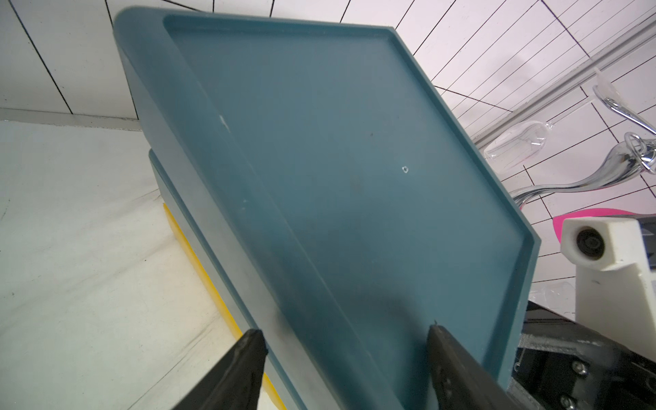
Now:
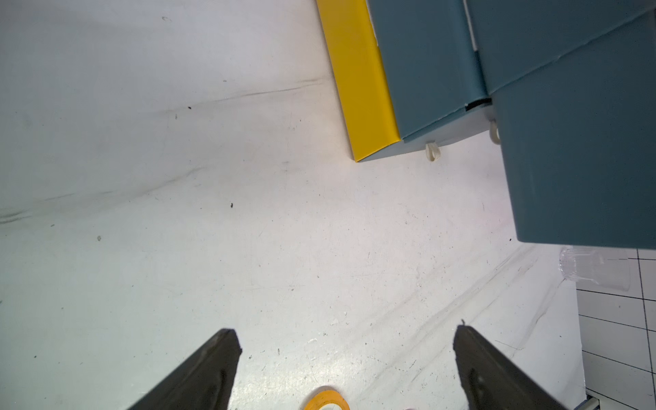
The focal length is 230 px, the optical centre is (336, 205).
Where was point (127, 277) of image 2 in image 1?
out of view
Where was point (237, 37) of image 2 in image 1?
[86, 356]
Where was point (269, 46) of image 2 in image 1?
[133, 335]
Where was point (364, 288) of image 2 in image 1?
out of view
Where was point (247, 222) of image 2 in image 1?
out of view
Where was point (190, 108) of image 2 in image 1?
out of view
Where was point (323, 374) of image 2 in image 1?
out of view
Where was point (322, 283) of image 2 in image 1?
out of view
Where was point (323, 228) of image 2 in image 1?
out of view
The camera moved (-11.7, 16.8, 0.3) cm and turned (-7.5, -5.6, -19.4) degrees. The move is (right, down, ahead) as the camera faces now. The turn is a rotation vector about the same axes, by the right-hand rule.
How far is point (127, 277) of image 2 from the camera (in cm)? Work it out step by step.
In image 1: out of view, so can't triangulate
Depth by eye ≈ 16.3 cm
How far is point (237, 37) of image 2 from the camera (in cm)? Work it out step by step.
In image 1: (86, 356)
Lens distortion: small, but non-square pixels can throw off triangulation
Depth by eye ≈ 21.7 cm
